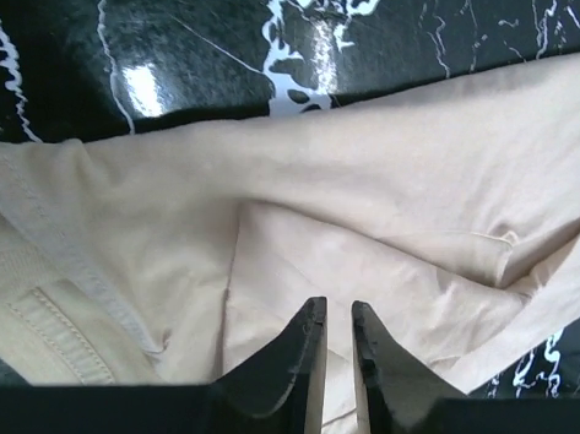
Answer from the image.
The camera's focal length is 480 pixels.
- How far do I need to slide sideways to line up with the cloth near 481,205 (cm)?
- For the fingers to line up with the cloth near 481,205, the hand should shift 7.9 cm right.
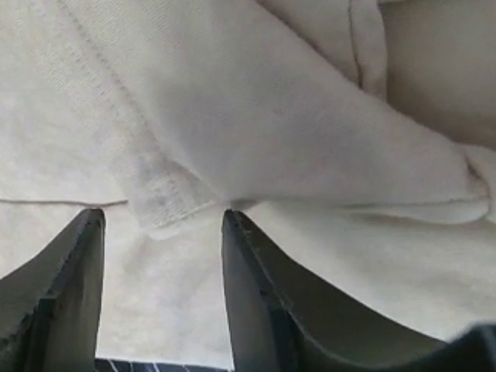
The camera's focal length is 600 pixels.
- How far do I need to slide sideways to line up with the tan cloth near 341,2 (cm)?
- For the fingers to line up with the tan cloth near 341,2, the hand should shift 3.8 cm right.
